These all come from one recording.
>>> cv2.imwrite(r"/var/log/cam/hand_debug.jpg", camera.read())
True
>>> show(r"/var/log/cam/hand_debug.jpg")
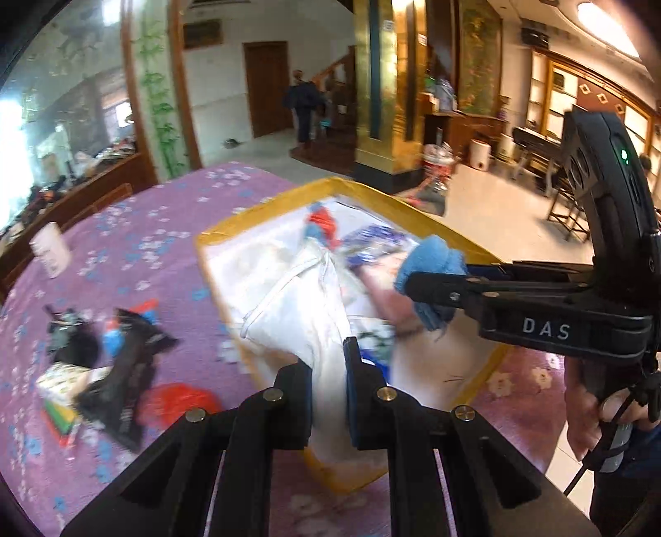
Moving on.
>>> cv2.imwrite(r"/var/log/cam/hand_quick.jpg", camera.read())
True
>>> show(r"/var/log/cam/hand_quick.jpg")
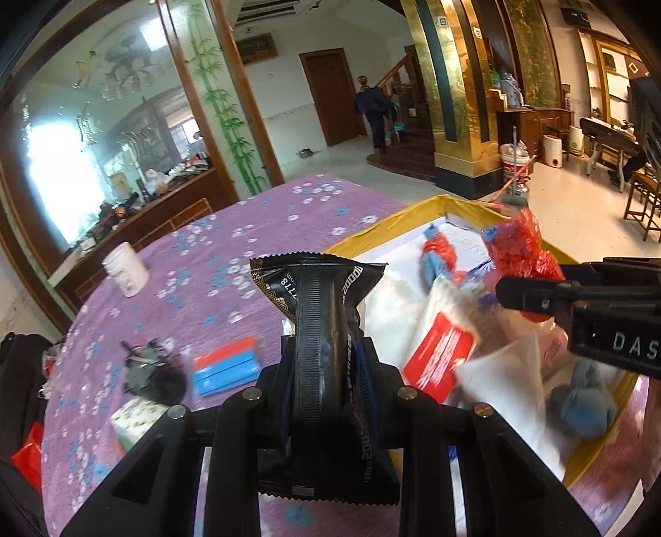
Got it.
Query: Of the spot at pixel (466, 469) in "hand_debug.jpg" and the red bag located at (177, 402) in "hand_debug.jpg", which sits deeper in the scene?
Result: The red bag located at (177, 402) in "hand_debug.jpg"
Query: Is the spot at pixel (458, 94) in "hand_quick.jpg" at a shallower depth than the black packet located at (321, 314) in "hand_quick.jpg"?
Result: No
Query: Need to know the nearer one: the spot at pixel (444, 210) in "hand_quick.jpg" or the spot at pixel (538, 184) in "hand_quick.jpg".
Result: The spot at pixel (444, 210) in "hand_quick.jpg"
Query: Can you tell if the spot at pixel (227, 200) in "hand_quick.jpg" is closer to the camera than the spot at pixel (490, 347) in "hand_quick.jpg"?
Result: No
